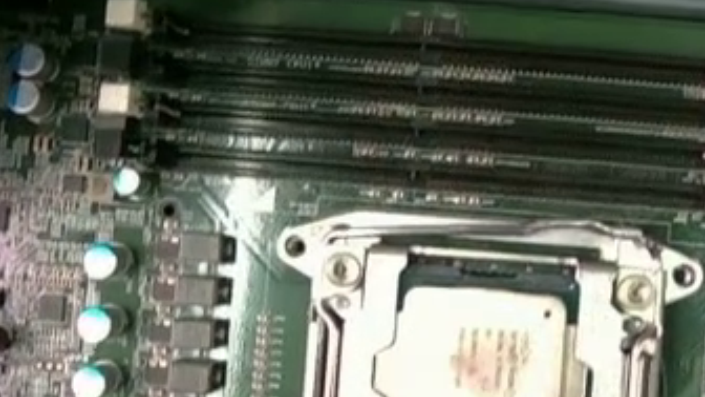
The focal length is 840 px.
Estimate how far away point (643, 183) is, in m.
0.200
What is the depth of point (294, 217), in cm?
20.3
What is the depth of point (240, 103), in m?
0.202
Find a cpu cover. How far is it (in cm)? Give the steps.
Pixel: (643, 393)
Edges: (305, 368), (657, 390)
Size in the image = √((657 − 305)² + (390 − 368)²) = 353 px
Physical size ≈ 8.3 cm
Depth = focal length × physical size ÷ size in the image = 840 × 8.3 ÷ 353 = 19.8 cm
